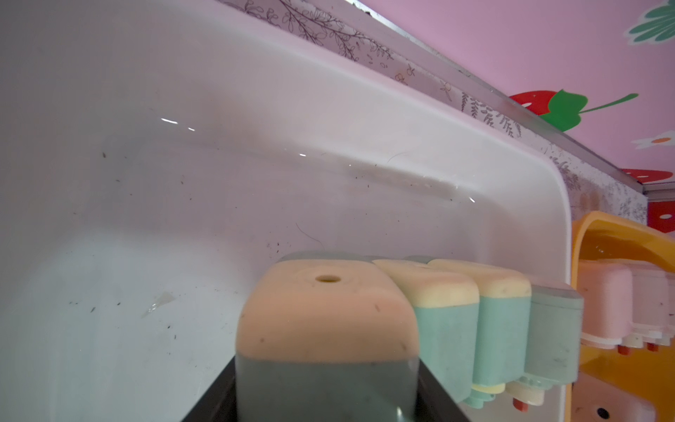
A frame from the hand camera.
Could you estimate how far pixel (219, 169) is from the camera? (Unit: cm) Around 15 centimeters
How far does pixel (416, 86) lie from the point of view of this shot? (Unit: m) Around 0.22 meters
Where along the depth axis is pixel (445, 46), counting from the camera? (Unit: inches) Around 10 inches
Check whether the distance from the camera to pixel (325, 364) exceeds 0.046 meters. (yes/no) Yes
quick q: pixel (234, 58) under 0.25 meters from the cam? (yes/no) Yes
